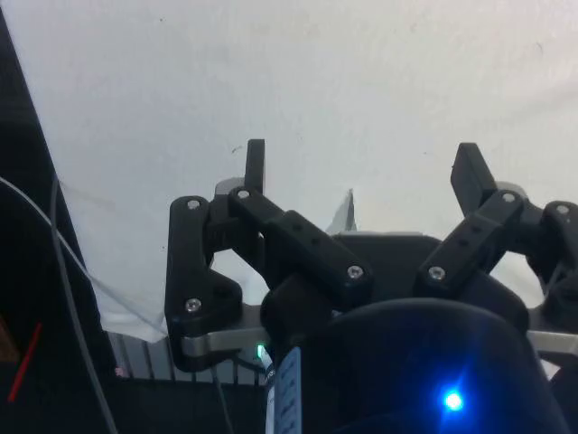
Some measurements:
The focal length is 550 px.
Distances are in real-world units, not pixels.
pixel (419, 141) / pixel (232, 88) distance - 224 mm
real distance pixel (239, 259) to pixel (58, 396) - 595 mm
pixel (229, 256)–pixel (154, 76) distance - 289 mm
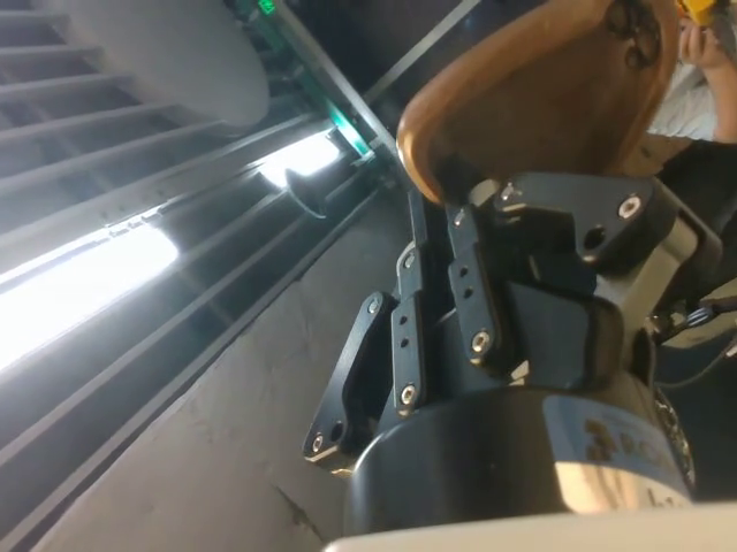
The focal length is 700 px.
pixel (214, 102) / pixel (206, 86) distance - 88 mm
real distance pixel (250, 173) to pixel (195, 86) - 501 mm
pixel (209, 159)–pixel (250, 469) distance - 1523 mm
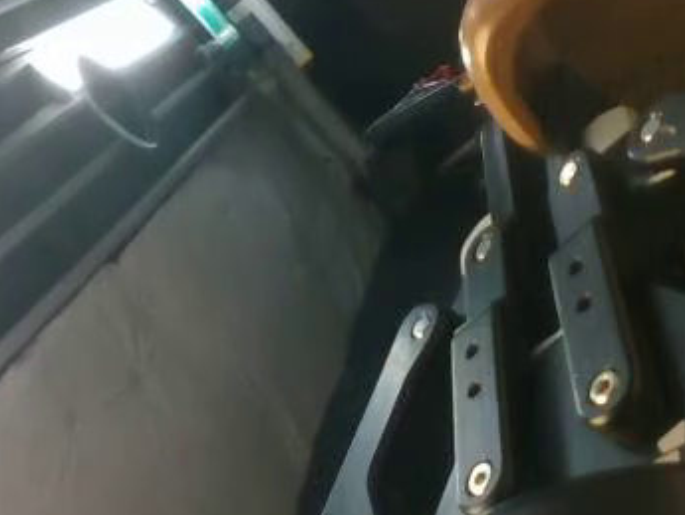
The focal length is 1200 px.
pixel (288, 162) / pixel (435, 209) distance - 674 mm
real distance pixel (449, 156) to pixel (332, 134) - 591 mm
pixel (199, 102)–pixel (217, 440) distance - 1703 mm
